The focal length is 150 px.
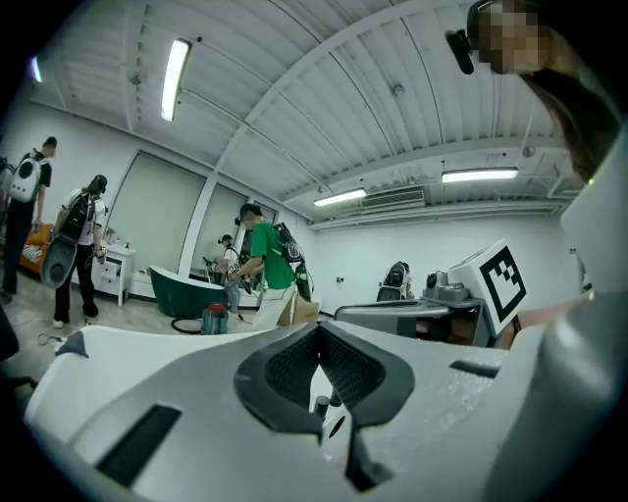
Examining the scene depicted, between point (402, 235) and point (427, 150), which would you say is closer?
point (427, 150)

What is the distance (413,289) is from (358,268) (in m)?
1.397

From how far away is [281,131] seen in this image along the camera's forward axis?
1806 mm

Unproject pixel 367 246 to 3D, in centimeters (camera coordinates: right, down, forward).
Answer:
(133.6, -8.2, 365.0)

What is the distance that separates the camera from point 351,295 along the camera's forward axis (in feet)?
11.954

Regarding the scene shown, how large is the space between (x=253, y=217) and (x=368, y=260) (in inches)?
115.98

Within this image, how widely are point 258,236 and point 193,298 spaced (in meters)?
1.762

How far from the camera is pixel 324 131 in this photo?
68.55 inches

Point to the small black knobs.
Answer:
(322, 403)

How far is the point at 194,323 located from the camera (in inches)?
68.92

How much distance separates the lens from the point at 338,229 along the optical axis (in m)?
4.302

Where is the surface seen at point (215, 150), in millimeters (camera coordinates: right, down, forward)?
(-1884, -1885, 2177)

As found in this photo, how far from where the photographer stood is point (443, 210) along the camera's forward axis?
2.291 meters

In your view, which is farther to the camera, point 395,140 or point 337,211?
point 337,211

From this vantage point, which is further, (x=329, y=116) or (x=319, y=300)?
(x=319, y=300)

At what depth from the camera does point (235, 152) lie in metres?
2.246

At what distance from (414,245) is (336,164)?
2388 millimetres

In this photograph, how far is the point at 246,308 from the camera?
3.101 m
